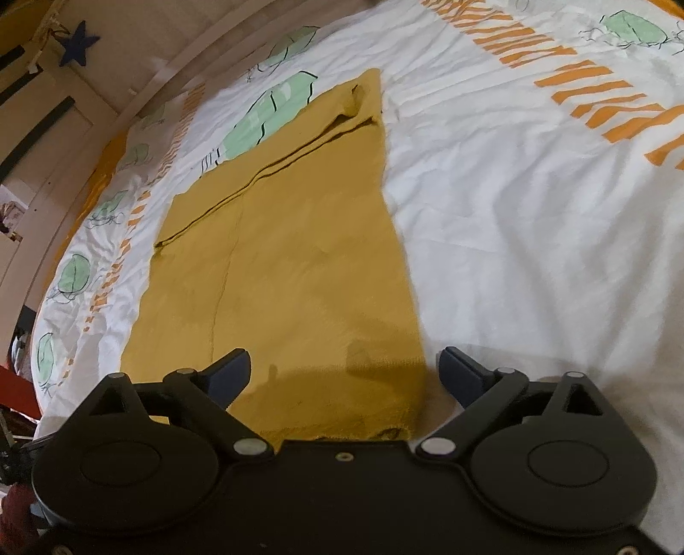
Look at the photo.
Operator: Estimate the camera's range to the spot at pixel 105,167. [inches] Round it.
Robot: 36
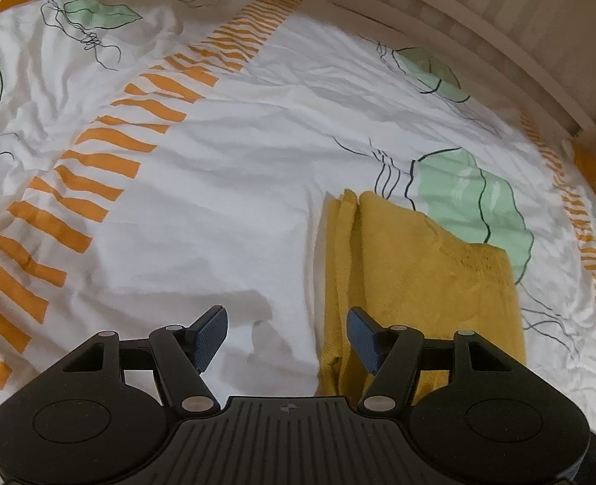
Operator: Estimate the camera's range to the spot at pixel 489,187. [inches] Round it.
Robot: 15
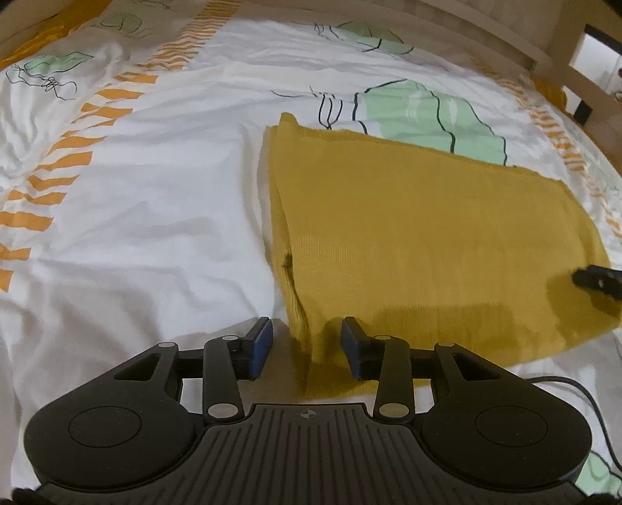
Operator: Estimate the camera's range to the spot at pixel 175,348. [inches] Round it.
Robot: 4
